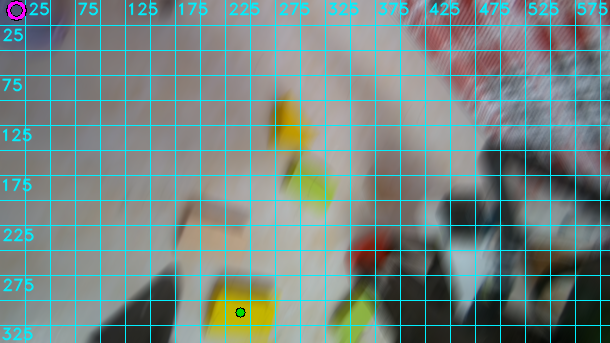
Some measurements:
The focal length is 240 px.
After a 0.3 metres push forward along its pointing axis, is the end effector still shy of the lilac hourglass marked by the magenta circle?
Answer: No
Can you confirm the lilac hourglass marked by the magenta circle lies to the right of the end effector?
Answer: No
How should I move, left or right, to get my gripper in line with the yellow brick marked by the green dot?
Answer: left
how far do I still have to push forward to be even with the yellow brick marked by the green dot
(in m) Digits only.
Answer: 0.063
